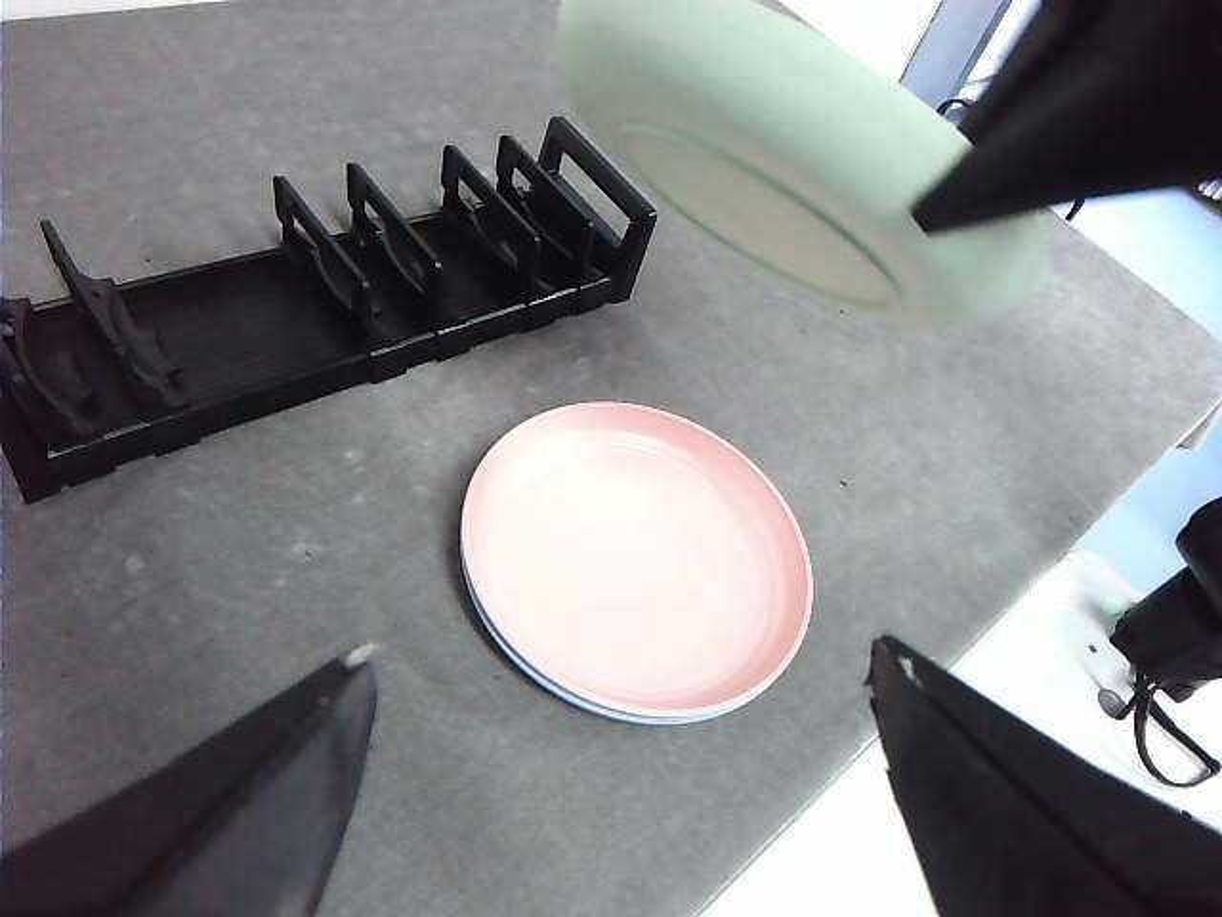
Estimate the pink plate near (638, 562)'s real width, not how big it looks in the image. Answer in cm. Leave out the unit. 20.2
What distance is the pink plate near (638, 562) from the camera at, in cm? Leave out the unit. 50.6
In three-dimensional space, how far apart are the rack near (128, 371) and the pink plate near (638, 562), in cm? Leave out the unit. 29.6
